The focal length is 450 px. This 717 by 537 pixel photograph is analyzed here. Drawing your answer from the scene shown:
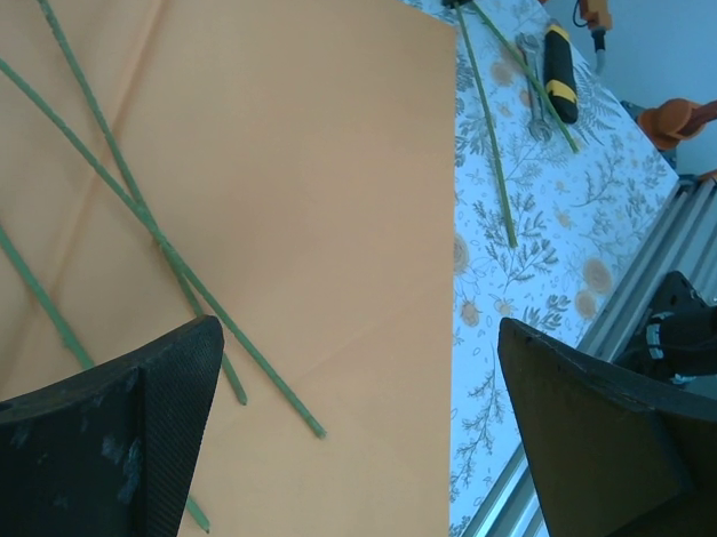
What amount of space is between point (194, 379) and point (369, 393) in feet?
0.681

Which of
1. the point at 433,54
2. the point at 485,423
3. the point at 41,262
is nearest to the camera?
the point at 41,262

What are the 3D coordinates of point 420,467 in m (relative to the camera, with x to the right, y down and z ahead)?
(0.044, 0.141, 0.316)

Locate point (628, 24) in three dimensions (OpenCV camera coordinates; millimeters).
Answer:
(355, -321, 587)

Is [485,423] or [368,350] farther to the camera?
[485,423]

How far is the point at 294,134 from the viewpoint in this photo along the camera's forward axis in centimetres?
35.8

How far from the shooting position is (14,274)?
0.250m

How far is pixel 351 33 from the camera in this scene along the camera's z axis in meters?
0.418

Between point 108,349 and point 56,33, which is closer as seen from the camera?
point 108,349

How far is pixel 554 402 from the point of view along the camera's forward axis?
4.11 inches

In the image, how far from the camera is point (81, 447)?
0.245 feet

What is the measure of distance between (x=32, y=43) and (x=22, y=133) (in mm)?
68

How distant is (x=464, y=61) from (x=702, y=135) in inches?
14.76

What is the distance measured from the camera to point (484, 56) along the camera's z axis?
49.2 cm

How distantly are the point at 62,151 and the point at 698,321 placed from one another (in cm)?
53.5

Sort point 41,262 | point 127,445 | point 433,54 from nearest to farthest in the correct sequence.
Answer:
1. point 127,445
2. point 41,262
3. point 433,54

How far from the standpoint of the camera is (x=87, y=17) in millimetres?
315

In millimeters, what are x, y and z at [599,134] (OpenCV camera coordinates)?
(291, -162, 539)

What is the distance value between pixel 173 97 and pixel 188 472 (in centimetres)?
28.6

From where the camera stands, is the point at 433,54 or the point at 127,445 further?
the point at 433,54

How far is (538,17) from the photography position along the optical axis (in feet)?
1.847

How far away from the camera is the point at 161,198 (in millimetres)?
298

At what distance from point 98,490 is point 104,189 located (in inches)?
9.97
